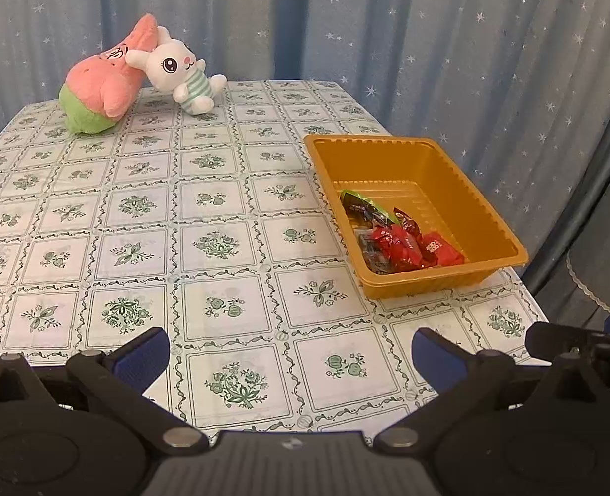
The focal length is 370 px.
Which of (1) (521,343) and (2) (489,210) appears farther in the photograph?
(2) (489,210)

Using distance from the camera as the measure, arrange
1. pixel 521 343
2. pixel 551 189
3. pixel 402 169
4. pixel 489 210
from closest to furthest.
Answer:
pixel 521 343 → pixel 489 210 → pixel 402 169 → pixel 551 189

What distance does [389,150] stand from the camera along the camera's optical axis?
524mm

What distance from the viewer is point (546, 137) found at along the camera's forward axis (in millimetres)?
993

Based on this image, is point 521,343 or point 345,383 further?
point 521,343

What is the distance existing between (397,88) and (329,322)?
2.581 ft

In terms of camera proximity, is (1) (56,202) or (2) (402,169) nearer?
(1) (56,202)

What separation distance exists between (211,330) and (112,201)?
9.60 inches

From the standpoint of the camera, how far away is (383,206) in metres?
0.50

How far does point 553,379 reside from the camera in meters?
0.07

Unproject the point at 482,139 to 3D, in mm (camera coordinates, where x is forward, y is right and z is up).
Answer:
(1017, 548, 329)

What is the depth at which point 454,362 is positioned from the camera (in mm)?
103

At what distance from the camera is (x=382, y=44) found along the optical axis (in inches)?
33.29

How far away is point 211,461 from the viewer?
5.3cm

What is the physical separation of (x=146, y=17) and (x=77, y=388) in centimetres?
67.3

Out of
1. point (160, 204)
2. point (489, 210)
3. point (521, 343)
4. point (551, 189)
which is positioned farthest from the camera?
point (551, 189)

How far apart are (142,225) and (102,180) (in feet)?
0.41

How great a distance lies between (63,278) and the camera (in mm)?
346

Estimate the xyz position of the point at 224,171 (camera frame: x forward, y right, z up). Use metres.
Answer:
(0.512, -0.113, 0.108)

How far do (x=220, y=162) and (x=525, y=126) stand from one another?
100.6cm

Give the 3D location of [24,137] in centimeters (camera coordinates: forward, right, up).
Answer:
(54.4, -54.2, 21.2)

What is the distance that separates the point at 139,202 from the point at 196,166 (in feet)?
0.34

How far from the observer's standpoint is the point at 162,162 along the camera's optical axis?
20.25 inches
